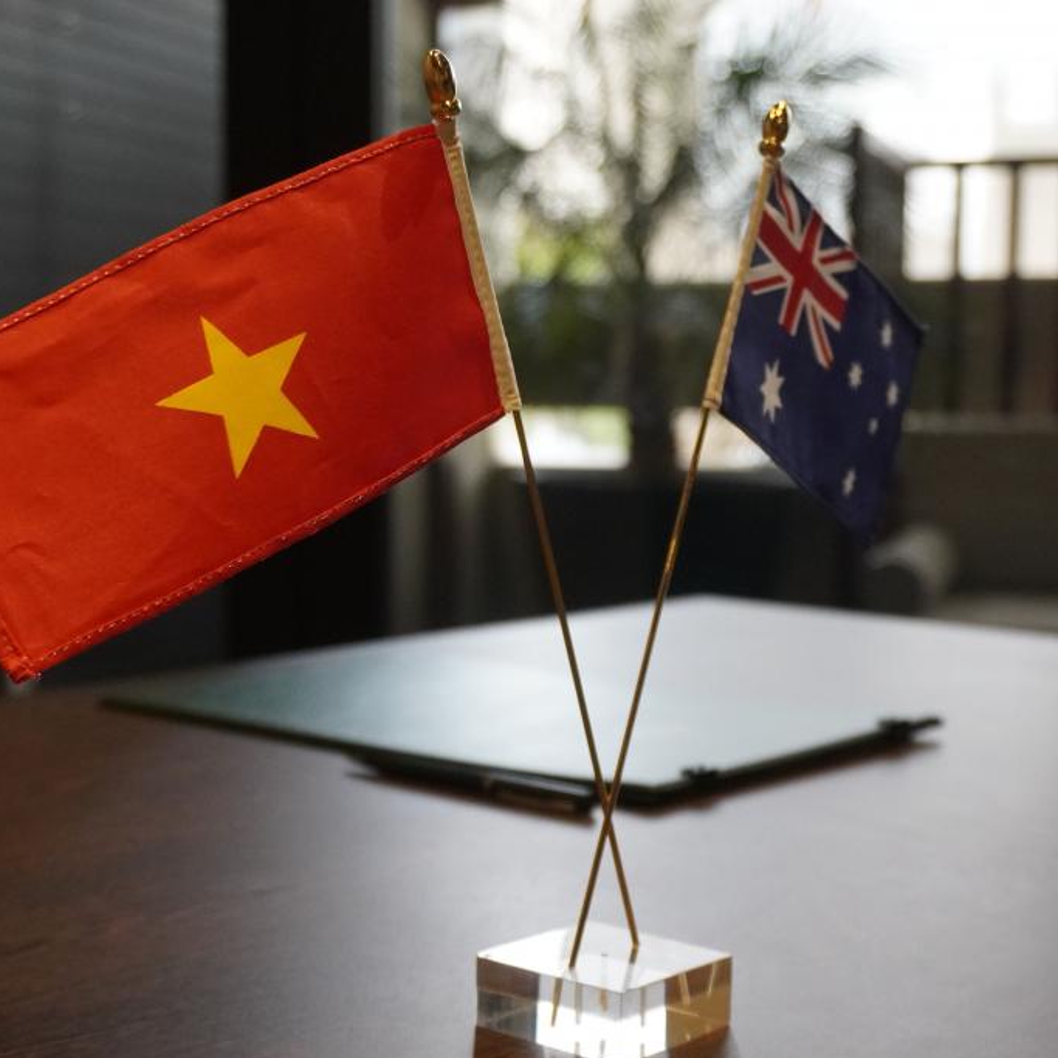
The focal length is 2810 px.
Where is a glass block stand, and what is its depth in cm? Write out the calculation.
Location: (603, 993)
Edge pixels: (477, 989), (730, 998)
Span in pixels = √((730 - 477)² + (998 - 989)²) = 253 px
Physical span ≈ 6.6 cm
Depth = focal length · physical span / span in pixels = 2810 · 6.6 / 253 = 73.3 cm
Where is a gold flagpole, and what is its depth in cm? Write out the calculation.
Location: (508, 394)
Edge pixels: (429, 51), (632, 954)
Span in pixels = √((632 - 429)² + (954 - 51)²) = 926 px
Physical span ≈ 24.7 cm
Depth = focal length · physical span / span in pixels = 2810 · 24.7 / 926 = 75.0 cm
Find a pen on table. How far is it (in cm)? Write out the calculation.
Location: (485, 781)
Edge pixels: (353, 756), (592, 803)
Span in pixels = √((592 - 353)² + (803 - 756)²) = 244 px
Physical span ≈ 8.8 cm
Depth = focal length · physical span / span in pixels = 2810 · 8.8 / 244 = 101.3 cm
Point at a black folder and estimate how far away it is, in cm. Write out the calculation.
Location: (515, 719)
Edge pixels: (113, 691), (930, 727)
Span in pixels = √((930 - 113)² + (727 - 691)²) = 818 px
Physical span ≈ 33.8 cm
Depth = focal length · physical span / span in pixels = 2810 · 33.8 / 818 = 116.1 cm
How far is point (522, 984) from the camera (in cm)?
74.2
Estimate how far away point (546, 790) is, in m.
1.004
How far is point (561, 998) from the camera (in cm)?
73.8
